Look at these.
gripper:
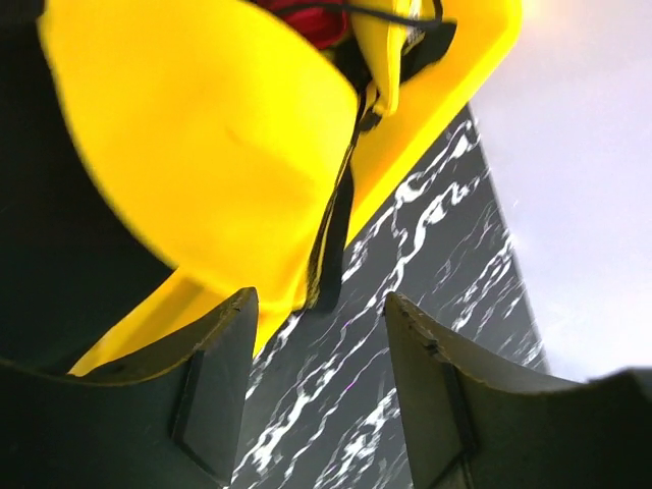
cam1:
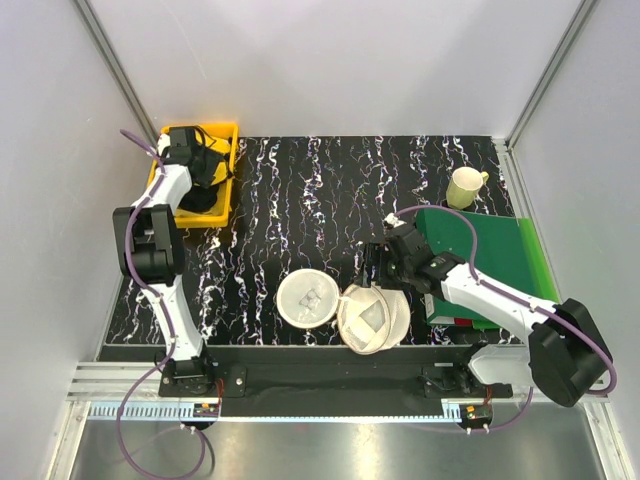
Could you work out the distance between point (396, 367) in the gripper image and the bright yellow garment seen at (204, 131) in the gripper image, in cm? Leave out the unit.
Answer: 11.2
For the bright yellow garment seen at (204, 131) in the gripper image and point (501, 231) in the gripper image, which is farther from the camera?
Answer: point (501, 231) in the gripper image
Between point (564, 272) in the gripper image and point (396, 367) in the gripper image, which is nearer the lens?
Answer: point (396, 367) in the gripper image
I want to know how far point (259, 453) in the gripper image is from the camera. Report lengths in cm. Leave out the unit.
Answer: 29.4
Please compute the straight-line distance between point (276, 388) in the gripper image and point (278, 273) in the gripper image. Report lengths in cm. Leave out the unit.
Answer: 14.2
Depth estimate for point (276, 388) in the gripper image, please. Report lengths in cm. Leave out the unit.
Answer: 28.8
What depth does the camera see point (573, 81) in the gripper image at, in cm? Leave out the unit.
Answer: 26.5
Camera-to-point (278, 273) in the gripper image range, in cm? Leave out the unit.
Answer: 18.0
